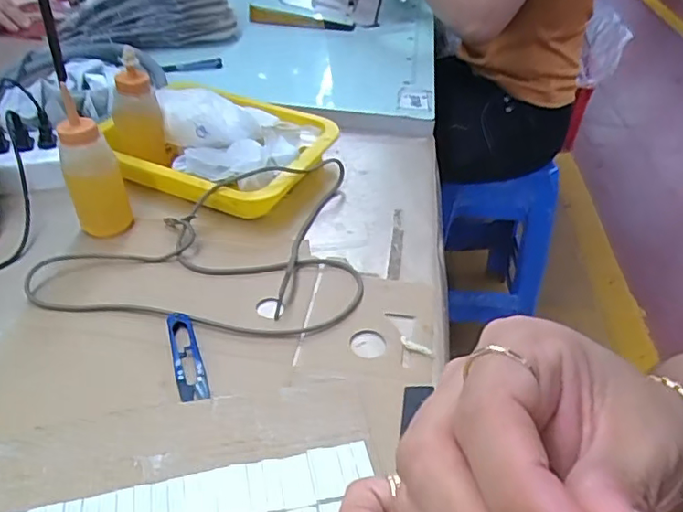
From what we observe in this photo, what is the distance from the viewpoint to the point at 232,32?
950 mm

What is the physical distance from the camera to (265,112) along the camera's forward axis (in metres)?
0.693

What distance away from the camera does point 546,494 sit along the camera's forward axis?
0.118 metres

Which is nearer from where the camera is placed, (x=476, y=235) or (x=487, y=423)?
(x=487, y=423)

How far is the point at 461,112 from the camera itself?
104.0cm

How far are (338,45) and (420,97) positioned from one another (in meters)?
0.285

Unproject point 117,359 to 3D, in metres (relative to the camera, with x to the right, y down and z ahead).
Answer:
(-0.179, 0.083, 0.460)

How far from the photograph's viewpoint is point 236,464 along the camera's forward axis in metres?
0.388

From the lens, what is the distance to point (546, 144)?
111.2 cm

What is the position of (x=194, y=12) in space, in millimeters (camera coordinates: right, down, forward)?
(-221, -366, 863)

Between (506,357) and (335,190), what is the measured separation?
1.730 feet

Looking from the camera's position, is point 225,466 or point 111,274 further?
point 111,274

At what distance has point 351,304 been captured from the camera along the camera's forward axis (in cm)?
51.3

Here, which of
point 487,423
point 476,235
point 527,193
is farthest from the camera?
point 476,235

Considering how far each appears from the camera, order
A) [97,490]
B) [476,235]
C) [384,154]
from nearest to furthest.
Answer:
[97,490] → [384,154] → [476,235]

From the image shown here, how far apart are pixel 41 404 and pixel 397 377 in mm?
266

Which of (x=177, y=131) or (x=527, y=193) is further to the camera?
(x=527, y=193)

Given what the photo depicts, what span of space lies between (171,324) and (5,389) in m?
0.128

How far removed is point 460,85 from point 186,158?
62.7 cm

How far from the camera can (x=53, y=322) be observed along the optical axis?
1.599 ft

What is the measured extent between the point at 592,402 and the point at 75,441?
360 millimetres

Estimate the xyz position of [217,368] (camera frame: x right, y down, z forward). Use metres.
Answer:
(-0.098, 0.089, 0.455)

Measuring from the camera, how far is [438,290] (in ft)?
1.780
